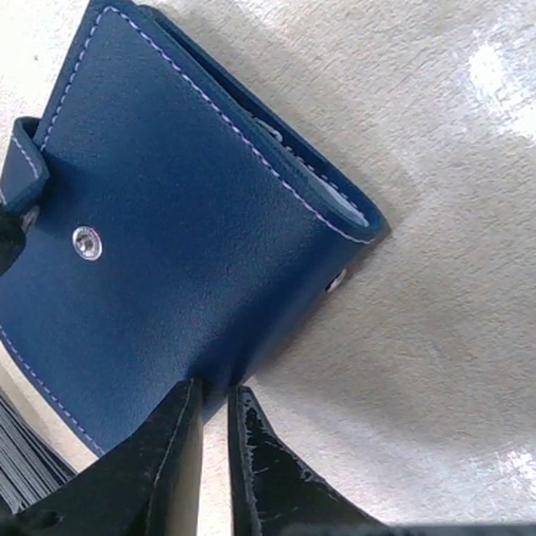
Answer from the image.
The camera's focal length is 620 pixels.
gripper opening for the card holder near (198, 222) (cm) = 8.2
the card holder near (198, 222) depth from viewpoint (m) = 0.132
